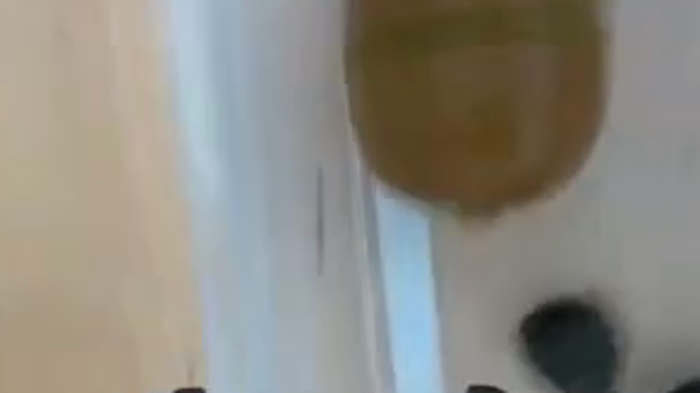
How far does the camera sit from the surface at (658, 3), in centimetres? That's 19.1 cm.
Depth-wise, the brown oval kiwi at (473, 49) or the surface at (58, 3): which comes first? The brown oval kiwi at (473, 49).
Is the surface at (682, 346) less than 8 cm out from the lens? no
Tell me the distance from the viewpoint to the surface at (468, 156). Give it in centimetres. I'd estimate 15.3 cm.
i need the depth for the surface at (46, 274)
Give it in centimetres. I'd say 20.3 cm.
